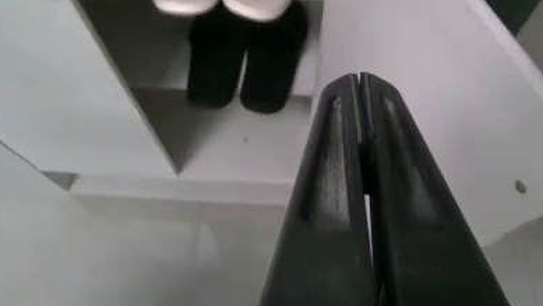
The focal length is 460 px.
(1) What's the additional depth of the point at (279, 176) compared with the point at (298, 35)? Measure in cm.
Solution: The point at (279, 176) sits 20.9cm further back.
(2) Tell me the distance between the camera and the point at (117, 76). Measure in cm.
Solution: Somewhere near 63.2cm.
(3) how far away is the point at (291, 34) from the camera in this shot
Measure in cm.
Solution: 73.0cm or so.
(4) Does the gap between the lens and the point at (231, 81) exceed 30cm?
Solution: yes
